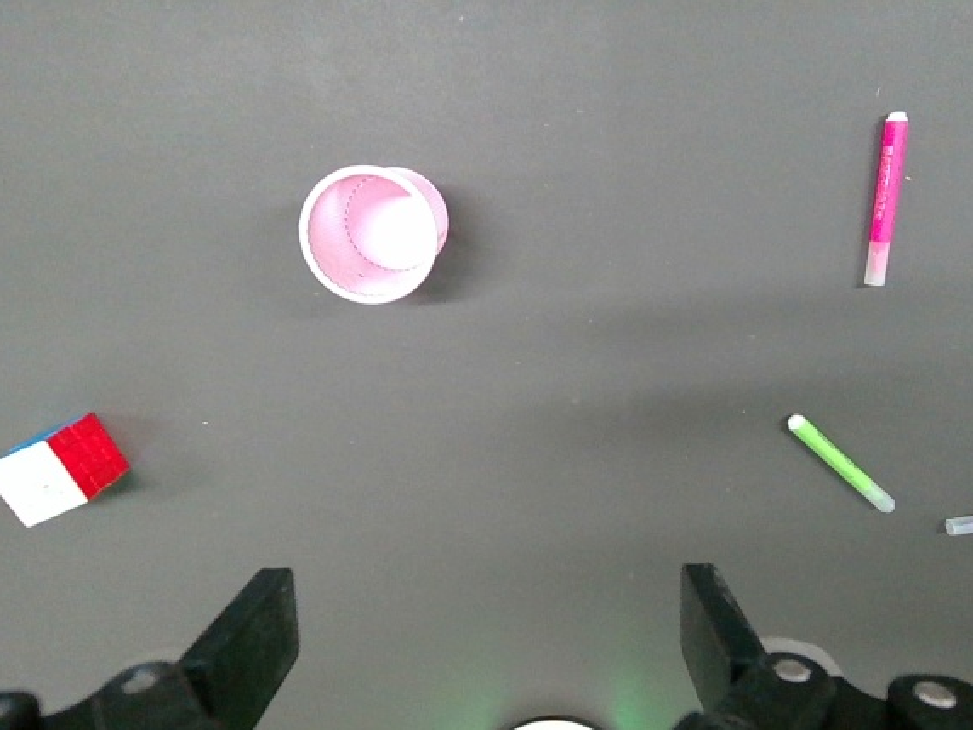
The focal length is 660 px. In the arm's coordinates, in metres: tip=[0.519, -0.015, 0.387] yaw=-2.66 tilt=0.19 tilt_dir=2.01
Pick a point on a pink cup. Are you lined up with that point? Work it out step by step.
Pink cup: at (375, 223)
Going straight down, the gripper lands at: (523, 305)
Gap right in the image ~ -0.115 m
Gap up in the image ~ 0.070 m
Image right, in the arm's axes = (cos(yaw), sin(yaw)) = (cos(-2.66), sin(-2.66)) = (-0.886, -0.463)
Image up, in the arm's axes = (-sin(yaw), cos(yaw)) = (0.463, -0.886)
Move = gap right * image right + gap up * image up = -0.115 * (-0.886, -0.463) + 0.070 * (0.463, -0.886) = (0.134, -0.009) m
Goal = tip + move = (0.519, -0.015) + (0.134, -0.009) = (0.653, -0.024) m
Distance to move = sqrt(0.134**2 + (-0.009)**2) = 0.134 m
Lined up (within 0.02 m)? 0.134 >= 0.02, so no
